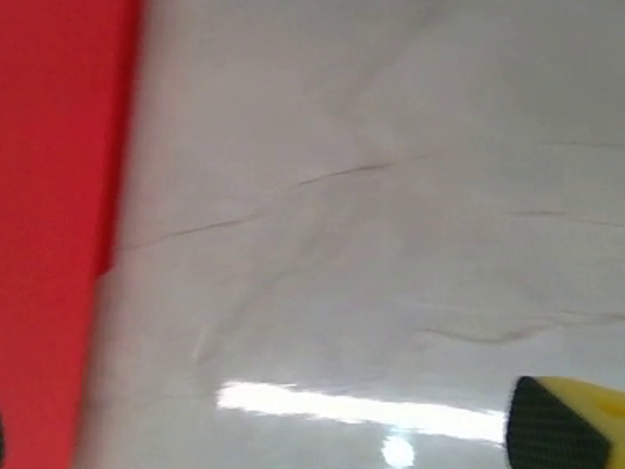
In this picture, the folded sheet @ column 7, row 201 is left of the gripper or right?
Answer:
Left, judging by the image.
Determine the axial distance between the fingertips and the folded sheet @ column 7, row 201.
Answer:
11.8 centimeters forward.
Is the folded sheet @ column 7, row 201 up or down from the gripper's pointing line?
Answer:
You'd move down.
